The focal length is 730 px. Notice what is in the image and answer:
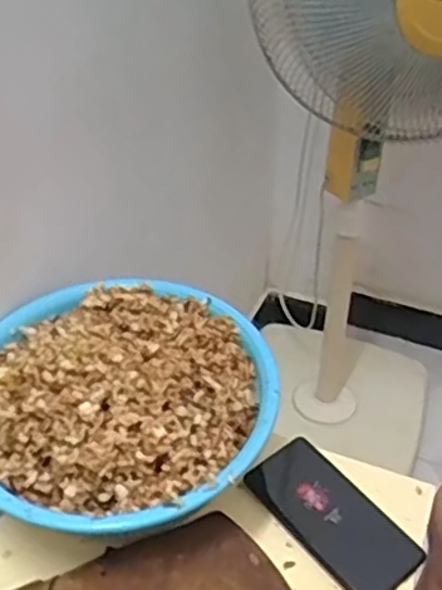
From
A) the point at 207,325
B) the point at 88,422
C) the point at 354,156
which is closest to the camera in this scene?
the point at 88,422

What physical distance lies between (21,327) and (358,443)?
2.398 feet

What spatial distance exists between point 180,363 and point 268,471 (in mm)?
133

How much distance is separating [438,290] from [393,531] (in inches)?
29.44

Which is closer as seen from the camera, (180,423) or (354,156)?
(180,423)

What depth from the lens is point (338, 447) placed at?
4.042 feet

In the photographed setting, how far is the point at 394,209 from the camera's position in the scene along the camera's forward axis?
1.17 metres

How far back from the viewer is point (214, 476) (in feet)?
1.83

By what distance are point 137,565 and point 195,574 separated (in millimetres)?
46

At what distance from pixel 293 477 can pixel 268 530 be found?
51mm

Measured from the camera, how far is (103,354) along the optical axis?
1.925ft

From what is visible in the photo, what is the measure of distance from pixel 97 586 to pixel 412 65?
598 mm

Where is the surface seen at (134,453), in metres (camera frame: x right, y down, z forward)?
(-0.063, 0.119, 0.552)

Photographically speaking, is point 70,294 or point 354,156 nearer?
point 70,294

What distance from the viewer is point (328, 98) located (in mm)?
829

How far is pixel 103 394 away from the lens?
0.58m

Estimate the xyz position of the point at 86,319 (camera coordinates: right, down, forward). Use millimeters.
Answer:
(-118, 23, 663)

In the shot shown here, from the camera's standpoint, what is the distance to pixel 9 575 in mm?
607

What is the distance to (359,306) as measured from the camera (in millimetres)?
1391

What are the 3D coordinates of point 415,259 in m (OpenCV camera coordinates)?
(0.340, -0.061, 1.251)

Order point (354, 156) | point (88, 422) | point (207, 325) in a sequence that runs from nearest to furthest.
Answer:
point (88, 422)
point (207, 325)
point (354, 156)

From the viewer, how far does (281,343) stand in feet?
4.31
